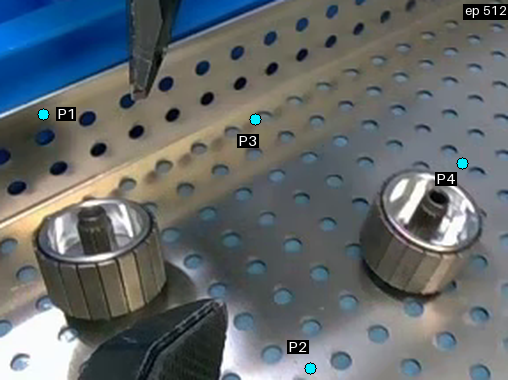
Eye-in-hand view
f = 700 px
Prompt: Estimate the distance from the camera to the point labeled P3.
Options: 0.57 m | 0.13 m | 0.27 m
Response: 0.27 m

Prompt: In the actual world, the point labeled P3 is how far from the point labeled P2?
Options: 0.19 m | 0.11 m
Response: 0.11 m

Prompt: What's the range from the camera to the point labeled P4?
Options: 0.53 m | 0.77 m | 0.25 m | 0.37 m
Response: 0.25 m

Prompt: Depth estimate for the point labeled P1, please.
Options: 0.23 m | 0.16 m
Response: 0.23 m

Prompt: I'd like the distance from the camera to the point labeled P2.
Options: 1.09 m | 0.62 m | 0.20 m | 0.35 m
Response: 0.20 m

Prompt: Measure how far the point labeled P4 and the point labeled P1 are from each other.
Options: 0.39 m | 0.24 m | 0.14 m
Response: 0.14 m

